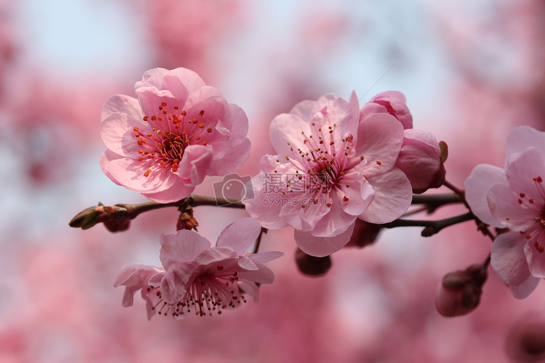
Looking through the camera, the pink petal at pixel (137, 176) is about 71 mm away.
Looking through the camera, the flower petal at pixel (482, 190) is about 75 mm away.
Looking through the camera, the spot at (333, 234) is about 66 mm away.
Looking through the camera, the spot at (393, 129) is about 70 mm away.
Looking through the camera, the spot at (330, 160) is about 77 mm away.
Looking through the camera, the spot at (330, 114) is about 80 mm away.
